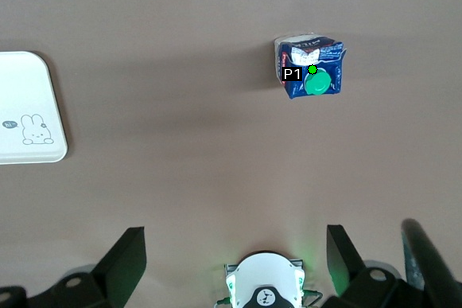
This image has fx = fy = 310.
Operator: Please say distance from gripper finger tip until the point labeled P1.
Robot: The point labeled P1 is 0.258 metres away.
